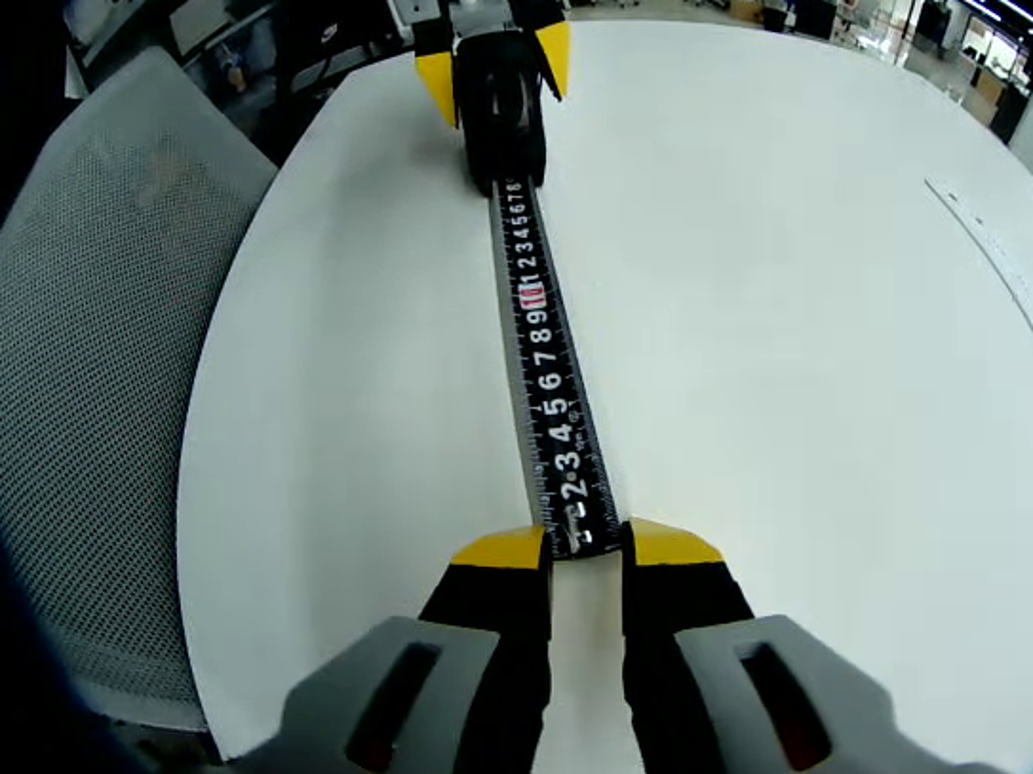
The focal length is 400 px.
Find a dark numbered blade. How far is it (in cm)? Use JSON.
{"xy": [562, 449], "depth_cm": 13.0}
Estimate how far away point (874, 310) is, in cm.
17.1
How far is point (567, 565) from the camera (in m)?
0.116
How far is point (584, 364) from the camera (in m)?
0.161
